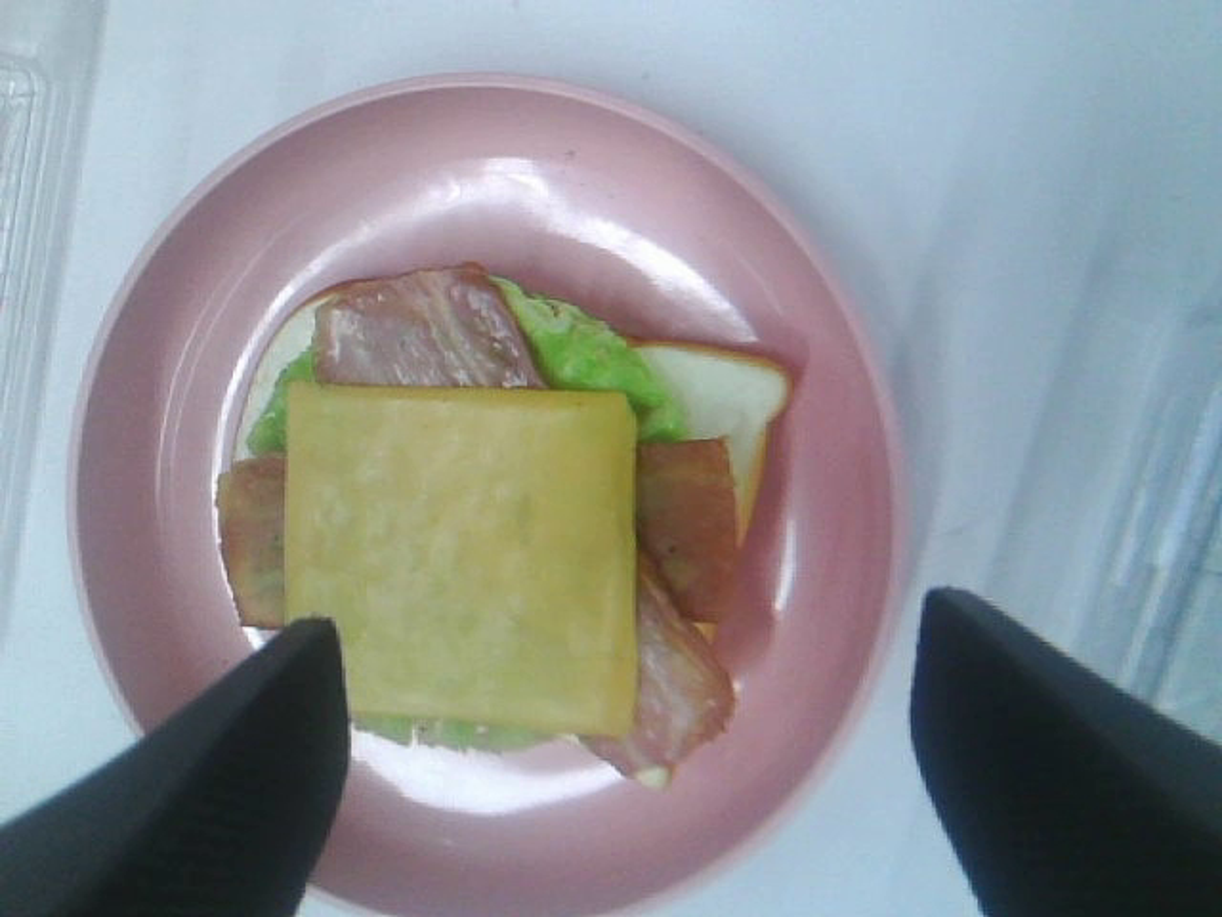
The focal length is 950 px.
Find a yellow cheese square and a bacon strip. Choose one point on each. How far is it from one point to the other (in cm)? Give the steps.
Yellow cheese square: pixel (461, 535), depth ≈ 21.8 cm
Bacon strip: pixel (422, 325), depth ≈ 22.2 cm
Offset across the image ≈ 4.9 cm
Depth offset = 22.2 - 21.8 = 0.4 cm
Straight-line distance = √(offset across the image² + depth offset²) = √(4.9² + 0.4²) = 4.9 cm
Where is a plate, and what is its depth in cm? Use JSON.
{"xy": [575, 191], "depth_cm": 23.9}
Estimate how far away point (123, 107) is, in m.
0.266
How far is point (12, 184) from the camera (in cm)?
27.2
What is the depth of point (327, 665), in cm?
11.2
